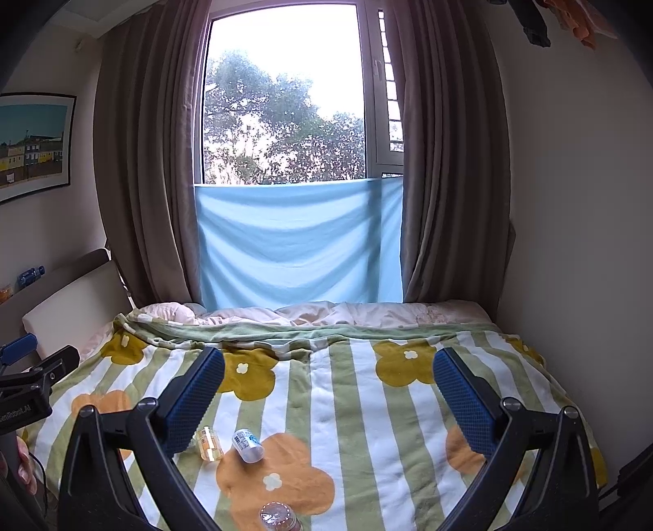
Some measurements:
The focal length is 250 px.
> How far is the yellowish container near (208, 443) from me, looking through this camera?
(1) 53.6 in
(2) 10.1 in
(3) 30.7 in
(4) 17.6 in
4
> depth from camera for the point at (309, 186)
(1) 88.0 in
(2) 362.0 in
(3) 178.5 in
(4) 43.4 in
4
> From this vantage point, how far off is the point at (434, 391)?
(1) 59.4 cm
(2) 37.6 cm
1
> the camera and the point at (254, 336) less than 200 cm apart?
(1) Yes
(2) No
1
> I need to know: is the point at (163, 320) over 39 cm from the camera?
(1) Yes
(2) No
1
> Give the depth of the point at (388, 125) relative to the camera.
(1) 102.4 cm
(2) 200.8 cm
1
